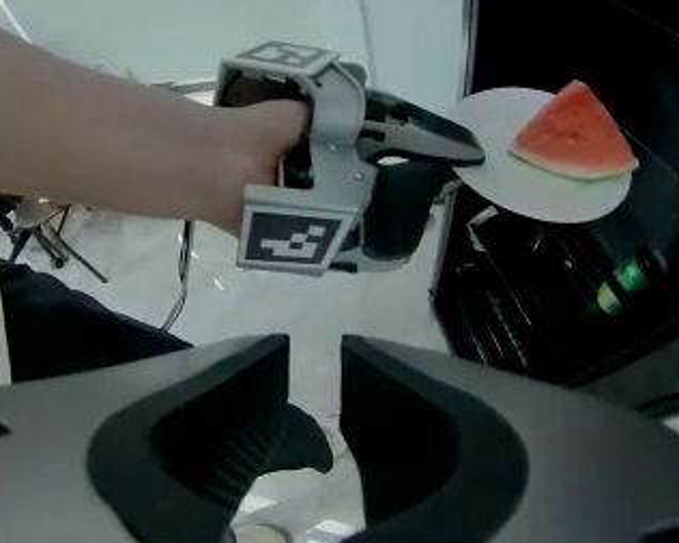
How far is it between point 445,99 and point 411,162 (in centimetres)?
70.8

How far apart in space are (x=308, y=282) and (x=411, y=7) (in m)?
0.871

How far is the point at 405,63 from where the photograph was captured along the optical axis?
0.691 m

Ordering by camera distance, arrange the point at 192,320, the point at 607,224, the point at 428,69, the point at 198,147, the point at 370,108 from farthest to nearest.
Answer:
the point at 192,320 → the point at 428,69 → the point at 607,224 → the point at 370,108 → the point at 198,147

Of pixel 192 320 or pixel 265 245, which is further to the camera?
pixel 192 320

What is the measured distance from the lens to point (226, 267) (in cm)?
121.1

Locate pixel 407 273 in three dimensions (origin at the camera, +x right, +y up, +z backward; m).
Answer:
(0.219, -0.011, -1.062)

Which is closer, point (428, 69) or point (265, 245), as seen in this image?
point (265, 245)

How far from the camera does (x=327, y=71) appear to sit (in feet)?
0.549

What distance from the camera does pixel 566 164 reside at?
197 mm

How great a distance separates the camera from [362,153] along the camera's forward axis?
0.186m

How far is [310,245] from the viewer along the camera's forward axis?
16.5 cm

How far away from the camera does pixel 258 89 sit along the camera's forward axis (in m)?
0.174

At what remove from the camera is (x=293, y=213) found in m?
0.144

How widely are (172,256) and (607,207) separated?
4.631ft

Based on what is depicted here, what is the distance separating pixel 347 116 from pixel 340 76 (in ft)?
0.106

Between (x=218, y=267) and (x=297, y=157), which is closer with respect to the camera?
(x=297, y=157)

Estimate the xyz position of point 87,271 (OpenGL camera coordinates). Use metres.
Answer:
(-1.195, -0.061, -1.335)

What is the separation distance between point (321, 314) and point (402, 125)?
90.0 cm

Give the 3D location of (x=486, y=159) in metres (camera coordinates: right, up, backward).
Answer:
(0.110, 0.078, -0.218)

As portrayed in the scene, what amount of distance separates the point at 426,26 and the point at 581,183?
2.073ft

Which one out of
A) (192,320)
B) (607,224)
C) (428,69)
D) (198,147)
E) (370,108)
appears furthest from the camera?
(192,320)

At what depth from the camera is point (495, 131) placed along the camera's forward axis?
0.227m
